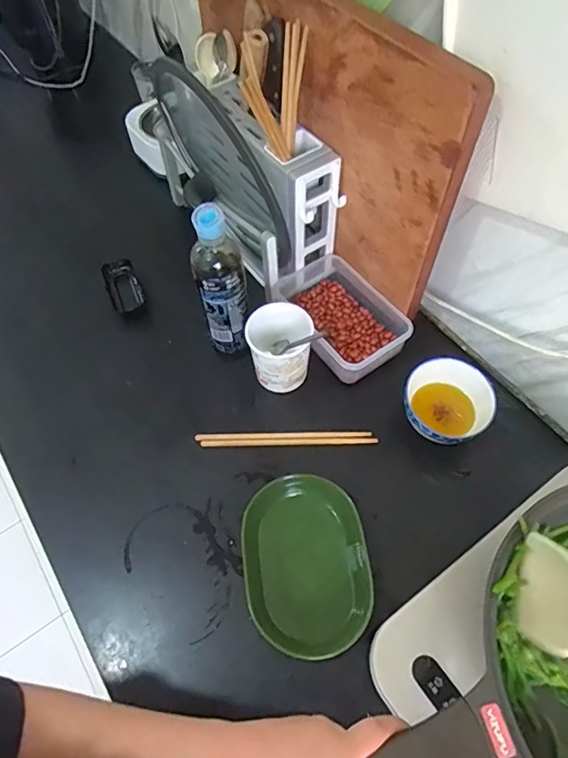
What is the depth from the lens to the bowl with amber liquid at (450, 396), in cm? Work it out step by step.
Edges: (403, 401), (496, 401)
Actual size parallel to the image plane ~ 12.2 cm
Size in pixels = 496 - 403 = 93 px
Focal length ~ 490 px
Depth = focal length * actual size / size in pixels = 490 * 12.2 / 93 = 64.3 cm
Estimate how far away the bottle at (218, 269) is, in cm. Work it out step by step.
Edges: (199, 206), (241, 351)
Actual size parallel to the image plane ~ 19.3 cm
Size in pixels = sqrt((241 - 199)**2 + (351 - 206)**2) = 151 px
Depth = focal length * actual size / size in pixels = 490 * 19.3 / 151 = 62.6 cm
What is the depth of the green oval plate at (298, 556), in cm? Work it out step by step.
Edges: (308, 474), (308, 661)
Actual size parallel to the image plane ~ 21.6 cm
Size in pixels = 661 - 474 = 187 px
Depth = focal length * actual size / size in pixels = 490 * 21.6 / 187 = 56.6 cm
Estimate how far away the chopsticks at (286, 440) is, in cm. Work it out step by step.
Edges: (195, 441), (377, 437)
Actual size parallel to the image plane ~ 24.5 cm
Size in pixels = sqrt((377 - 195)**2 + (441 - 437)**2) = 182 px
Depth = focal length * actual size / size in pixels = 490 * 24.5 / 182 = 66.0 cm
